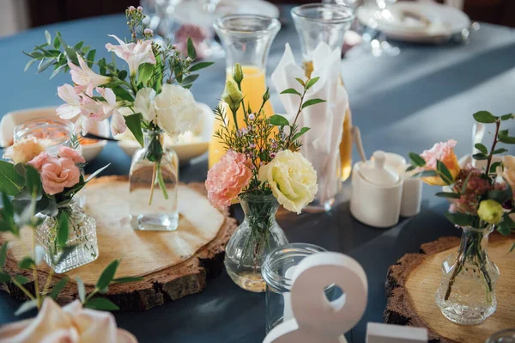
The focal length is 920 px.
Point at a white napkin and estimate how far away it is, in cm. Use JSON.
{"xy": [318, 114], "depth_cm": 119.0}
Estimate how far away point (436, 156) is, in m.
0.97
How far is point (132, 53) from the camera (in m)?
1.02
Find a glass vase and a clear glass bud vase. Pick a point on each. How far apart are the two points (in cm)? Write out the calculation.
Glass vase: pixel (251, 61), depth ~ 121.7 cm
Clear glass bud vase: pixel (154, 185), depth ~ 114.6 cm
Offset in the image plane ~ 20.3 cm
Depth offset = 121.7 - 114.6 = 7.1 cm
Total distance = sqrt(offset in the image plane**2 + depth offset**2) = sqrt(20.3**2 + 7.1**2) = 21.5 cm
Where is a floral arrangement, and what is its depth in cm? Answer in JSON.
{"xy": [124, 87], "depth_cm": 105.5}
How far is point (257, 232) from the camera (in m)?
1.06
